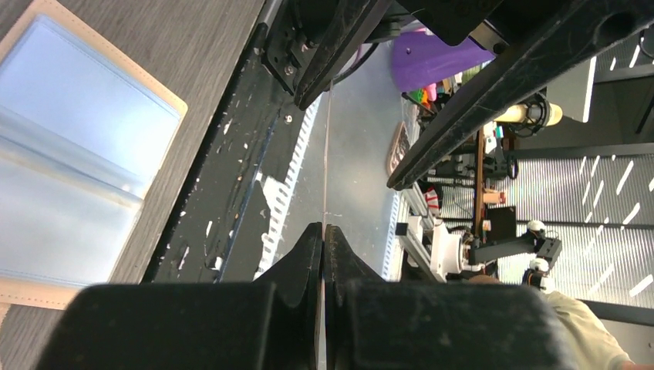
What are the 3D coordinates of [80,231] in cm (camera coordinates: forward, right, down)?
(19.6, -14.7, 2.7)

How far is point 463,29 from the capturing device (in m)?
0.15

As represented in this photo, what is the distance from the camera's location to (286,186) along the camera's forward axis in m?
0.38

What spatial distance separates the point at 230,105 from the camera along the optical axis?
0.31 metres

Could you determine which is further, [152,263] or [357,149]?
[357,149]

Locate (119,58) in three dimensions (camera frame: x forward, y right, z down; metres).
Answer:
(0.221, -0.139, -0.086)

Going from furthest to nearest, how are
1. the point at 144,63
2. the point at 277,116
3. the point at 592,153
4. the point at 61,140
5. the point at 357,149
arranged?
the point at 592,153
the point at 357,149
the point at 277,116
the point at 144,63
the point at 61,140

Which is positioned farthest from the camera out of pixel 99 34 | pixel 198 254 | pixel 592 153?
pixel 592 153

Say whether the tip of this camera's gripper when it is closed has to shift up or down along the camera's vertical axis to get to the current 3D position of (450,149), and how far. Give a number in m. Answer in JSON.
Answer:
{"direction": "up", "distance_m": 0.031}

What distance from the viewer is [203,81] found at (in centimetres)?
28.5

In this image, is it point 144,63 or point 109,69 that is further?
point 144,63

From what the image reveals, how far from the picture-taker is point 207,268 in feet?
0.94

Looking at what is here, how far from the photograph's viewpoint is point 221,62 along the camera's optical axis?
0.993ft

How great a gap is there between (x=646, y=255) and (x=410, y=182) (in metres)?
4.63

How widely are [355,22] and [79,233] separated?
0.20 meters

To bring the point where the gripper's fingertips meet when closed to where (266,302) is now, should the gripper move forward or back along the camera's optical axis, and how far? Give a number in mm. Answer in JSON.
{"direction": "back", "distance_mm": 116}

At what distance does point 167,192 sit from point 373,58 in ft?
1.61

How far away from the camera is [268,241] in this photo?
35.4cm

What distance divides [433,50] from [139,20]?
59.6cm

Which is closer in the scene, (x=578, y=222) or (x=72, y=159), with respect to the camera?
(x=72, y=159)

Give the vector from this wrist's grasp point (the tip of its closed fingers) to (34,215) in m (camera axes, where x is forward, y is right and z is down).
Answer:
(0.029, -0.155, -0.002)

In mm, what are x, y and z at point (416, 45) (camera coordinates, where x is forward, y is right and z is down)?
(701, 188, -298)

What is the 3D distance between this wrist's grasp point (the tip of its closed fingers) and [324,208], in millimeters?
305

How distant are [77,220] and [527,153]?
4.46 meters

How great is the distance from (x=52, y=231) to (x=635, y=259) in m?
4.67

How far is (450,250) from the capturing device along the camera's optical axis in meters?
0.99

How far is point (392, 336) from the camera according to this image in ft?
0.10
